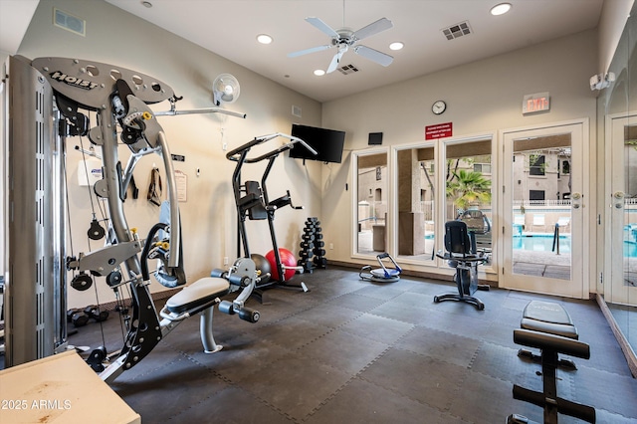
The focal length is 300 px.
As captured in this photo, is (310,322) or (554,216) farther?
(554,216)

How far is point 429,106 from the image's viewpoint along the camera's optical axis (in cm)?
557

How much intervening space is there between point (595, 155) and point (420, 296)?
3.07 m

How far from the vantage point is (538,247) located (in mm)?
5578

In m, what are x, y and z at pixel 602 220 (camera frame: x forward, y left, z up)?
(3.79, -3.59, -0.11)

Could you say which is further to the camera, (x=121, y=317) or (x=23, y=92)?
(x=121, y=317)

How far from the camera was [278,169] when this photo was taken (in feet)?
19.7

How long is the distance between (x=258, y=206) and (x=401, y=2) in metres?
3.23

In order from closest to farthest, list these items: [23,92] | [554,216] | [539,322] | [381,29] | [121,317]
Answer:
[23,92]
[539,322]
[121,317]
[381,29]
[554,216]

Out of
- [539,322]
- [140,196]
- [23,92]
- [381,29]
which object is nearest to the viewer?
[23,92]

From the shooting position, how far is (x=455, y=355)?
101 inches

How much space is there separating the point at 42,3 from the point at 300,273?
4931 mm

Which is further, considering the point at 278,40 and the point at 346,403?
the point at 278,40

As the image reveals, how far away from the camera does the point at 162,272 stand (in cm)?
244

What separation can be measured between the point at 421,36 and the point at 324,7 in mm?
1545

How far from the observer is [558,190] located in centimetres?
454

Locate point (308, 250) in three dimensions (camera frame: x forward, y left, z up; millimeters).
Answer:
(6012, 209, -767)

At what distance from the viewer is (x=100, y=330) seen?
3104mm

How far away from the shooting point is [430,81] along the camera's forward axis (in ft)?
18.2

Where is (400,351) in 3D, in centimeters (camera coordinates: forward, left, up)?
(264, -72, -123)

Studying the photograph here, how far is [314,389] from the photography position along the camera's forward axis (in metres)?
2.09

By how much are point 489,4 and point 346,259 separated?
4898 millimetres

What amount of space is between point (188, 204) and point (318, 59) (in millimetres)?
3169
